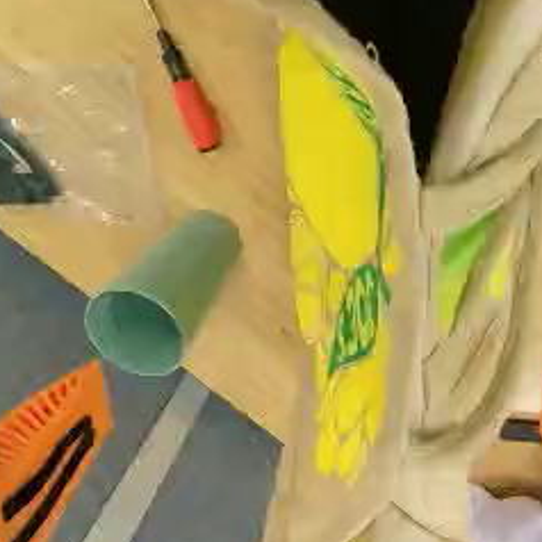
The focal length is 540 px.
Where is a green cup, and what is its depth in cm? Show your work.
Position in the image: (144, 319)
Endpoints: (116, 366), (198, 213)
Apparent size = √((198 − 116)² + (366 − 213)²) = 174 px
Real size ≈ 17.0 cm
Depth = focal length × real size / apparent size = 540 × 17.0 / 174 = 52.8 cm
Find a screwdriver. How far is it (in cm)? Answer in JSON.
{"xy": [199, 119], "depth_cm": 50.6}
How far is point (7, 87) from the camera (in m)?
0.55
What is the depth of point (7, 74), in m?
0.54
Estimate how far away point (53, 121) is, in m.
0.56
